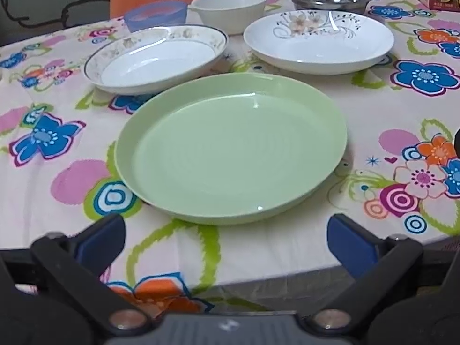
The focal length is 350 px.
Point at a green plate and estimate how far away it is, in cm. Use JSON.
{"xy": [222, 149], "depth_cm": 27.9}
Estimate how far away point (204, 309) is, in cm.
19.0
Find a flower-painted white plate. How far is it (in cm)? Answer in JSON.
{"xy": [149, 61], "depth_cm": 43.6}
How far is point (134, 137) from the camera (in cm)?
28.9
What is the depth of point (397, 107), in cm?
30.3
